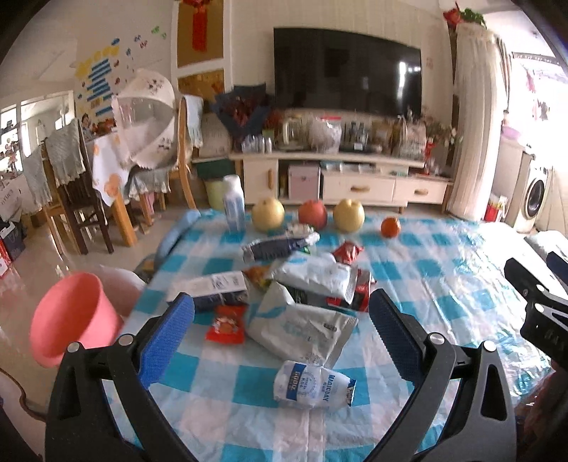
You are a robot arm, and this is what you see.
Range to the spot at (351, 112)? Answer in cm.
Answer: 144.8 cm
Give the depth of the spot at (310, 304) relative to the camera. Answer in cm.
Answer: 34.1 cm
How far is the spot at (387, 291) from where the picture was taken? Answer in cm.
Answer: 34.7 cm
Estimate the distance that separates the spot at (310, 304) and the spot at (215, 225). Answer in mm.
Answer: 346 mm
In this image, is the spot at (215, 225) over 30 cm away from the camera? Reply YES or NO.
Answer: YES
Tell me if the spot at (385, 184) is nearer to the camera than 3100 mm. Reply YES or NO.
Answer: YES
